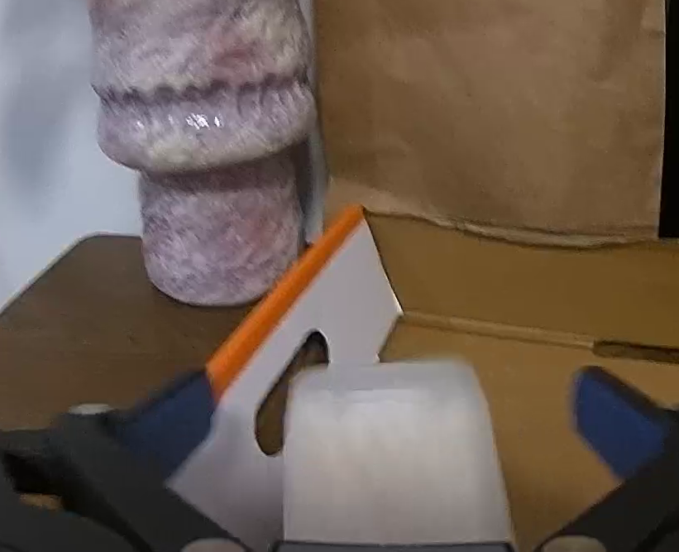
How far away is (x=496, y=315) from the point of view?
0.33 metres

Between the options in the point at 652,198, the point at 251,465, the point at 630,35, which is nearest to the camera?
the point at 251,465

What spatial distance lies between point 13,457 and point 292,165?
0.32 meters

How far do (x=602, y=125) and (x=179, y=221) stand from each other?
0.815 feet

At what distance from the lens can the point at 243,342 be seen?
8.82 inches

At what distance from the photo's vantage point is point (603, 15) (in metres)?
0.29

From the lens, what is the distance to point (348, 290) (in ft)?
0.99

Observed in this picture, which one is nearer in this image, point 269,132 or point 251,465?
point 251,465

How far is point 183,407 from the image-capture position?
125mm

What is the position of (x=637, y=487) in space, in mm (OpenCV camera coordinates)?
(39, 29, 72)

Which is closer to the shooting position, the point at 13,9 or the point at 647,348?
the point at 647,348

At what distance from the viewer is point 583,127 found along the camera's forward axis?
312 mm

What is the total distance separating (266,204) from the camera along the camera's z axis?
366 mm

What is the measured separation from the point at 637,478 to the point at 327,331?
0.21 meters

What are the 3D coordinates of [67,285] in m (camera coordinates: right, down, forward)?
(-0.196, 0.010, 0.413)

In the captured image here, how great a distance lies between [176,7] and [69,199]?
0.29 metres

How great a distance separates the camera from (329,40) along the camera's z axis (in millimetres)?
348

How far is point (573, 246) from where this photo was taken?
11.52 inches

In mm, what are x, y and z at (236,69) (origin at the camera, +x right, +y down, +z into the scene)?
(-54, -105, 301)

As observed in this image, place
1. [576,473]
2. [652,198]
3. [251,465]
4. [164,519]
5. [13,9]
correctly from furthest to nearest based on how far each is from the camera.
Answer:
[13,9]
[652,198]
[576,473]
[251,465]
[164,519]

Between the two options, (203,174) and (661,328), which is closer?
(661,328)

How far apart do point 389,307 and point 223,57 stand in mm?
161

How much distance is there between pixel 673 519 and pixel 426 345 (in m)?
0.26
